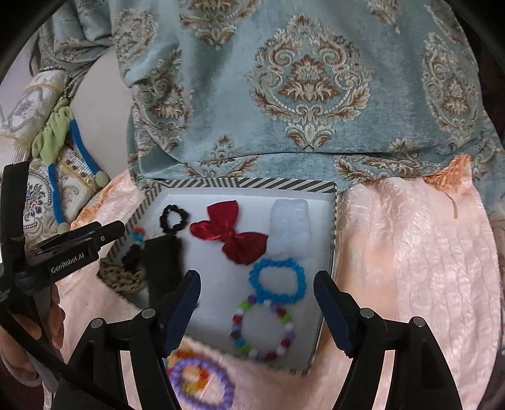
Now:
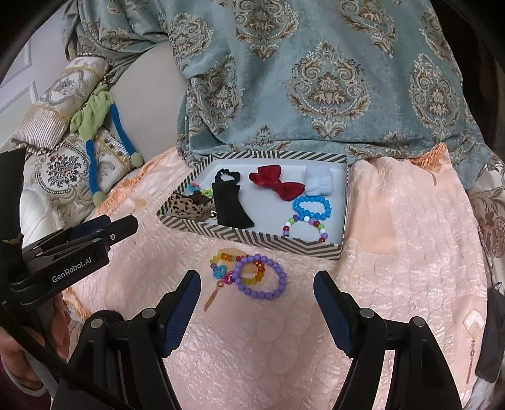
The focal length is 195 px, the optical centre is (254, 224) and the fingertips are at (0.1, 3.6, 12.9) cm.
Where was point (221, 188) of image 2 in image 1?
[154, 248]
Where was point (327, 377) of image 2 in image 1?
out of view
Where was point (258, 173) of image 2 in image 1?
[205, 220]
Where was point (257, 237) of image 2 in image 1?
[198, 333]
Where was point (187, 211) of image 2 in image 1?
[120, 282]
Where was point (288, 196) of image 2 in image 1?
[243, 260]
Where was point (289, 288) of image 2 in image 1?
[237, 405]
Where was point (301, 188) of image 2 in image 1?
[264, 242]
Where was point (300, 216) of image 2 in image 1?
[259, 298]
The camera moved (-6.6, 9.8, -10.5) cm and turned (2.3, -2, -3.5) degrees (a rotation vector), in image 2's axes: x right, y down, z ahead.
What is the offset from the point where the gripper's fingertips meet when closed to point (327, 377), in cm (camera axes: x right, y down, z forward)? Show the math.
Same point in image 1: out of view, so can't triangulate
Depth ≈ 13.5 cm
Right of the camera ≈ 7.1 cm
Down from the camera ≈ 14.9 cm
From the fingertips = (right, down, depth) - fingertips = (7.1, 14.9, 13.5) - (0.1, 3.6, 12.9) = (7.0, 11.3, 0.6) cm
Between the fingers? no
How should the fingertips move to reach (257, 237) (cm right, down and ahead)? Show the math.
Same point in image 1: (198, 333)
Lens distortion: too large to triangulate
Depth ≈ 26.2 cm
Right of the camera = (x - centre x) · depth / focal length = (257 - 254) · 26.2 / 195 = 0.4 cm
Down from the camera = (y - centre y) · depth / focal length = (237 - 224) · 26.2 / 195 = 1.7 cm
From the fingertips = (right, down, depth) - fingertips = (0.4, 1.7, 26.2) - (0.1, 3.6, 12.9) = (0.3, -1.9, 13.3) cm
Between the fingers? no
